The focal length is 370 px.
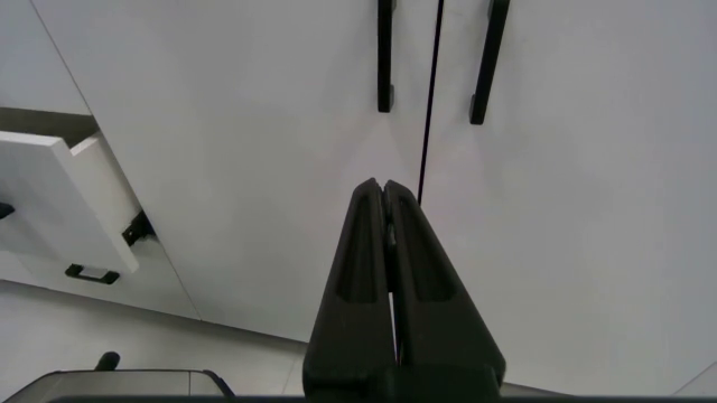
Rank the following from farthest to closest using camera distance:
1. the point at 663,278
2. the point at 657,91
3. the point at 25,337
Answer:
the point at 25,337
the point at 663,278
the point at 657,91

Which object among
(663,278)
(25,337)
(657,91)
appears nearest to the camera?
(657,91)

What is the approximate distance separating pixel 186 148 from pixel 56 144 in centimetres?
14.1

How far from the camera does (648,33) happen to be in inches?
10.44

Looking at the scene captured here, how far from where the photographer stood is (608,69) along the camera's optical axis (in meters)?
0.287

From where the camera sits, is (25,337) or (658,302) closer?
(658,302)

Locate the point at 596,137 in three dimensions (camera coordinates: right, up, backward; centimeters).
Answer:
(21.7, 5.8, -32.4)

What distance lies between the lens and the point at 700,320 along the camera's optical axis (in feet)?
1.439

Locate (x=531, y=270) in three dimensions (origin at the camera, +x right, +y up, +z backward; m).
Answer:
(0.218, -0.085, -0.450)

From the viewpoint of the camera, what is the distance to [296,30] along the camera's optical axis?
1.054 feet

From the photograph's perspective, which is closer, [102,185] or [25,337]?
[102,185]

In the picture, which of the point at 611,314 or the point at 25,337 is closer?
the point at 611,314

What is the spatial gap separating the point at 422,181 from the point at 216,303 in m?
0.487

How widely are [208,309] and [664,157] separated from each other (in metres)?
0.724

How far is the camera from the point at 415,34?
303 mm

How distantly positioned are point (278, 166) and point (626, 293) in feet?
1.464

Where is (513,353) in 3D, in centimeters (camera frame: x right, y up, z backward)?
(25.1, -23.9, -57.4)

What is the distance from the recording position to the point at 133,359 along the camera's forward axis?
69.4cm

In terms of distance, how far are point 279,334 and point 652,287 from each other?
0.594 metres

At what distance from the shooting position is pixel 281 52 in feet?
1.106

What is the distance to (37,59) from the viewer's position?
0.404 m

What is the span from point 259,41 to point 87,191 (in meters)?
0.314

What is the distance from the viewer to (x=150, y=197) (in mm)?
519
